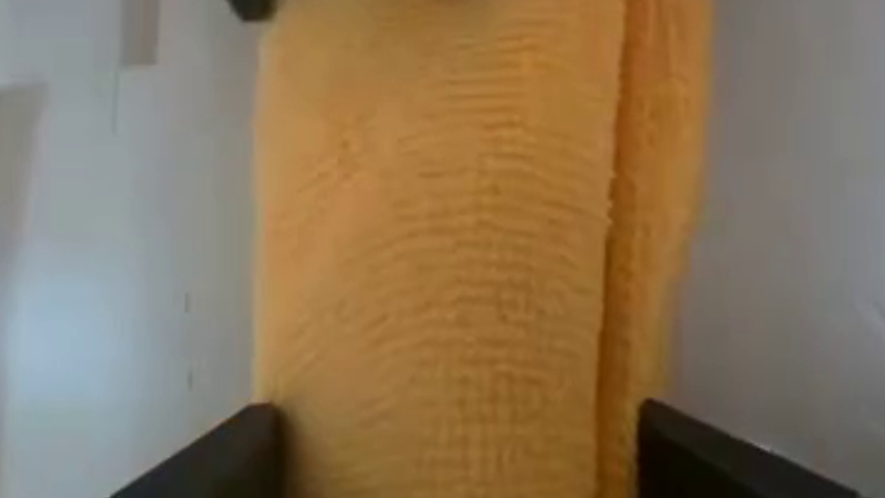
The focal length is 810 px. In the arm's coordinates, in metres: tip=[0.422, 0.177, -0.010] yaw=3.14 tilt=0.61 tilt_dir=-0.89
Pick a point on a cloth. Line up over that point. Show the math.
Cloth: pixel (478, 153)
Where the gripper would land: (452, 428)
Error right in the picture: about 0.008 m
Error up in the picture: about 0.034 m
Picture right, in the arm's axes = (cos(yaw), sin(yaw)) = (cos(3.14), sin(3.14)) = (-1.000, 0.002)
Picture up, in the arm's axes = (-sin(yaw), cos(yaw)) = (-0.002, -1.000)
Move = error right * picture right + error up * picture up = 0.008 * (-1.000, 0.002) + 0.034 * (-0.002, -1.000) = (-0.008, -0.034) m
Goal = tip + move = (0.422, 0.177) + (-0.008, -0.034) = (0.414, 0.143) m
Distance to move = sqrt((-0.008)^2 + (-0.034)^2) = 0.035 m
Lined up before the move (within 0.02 m)? 0.035 >= 0.02, so no
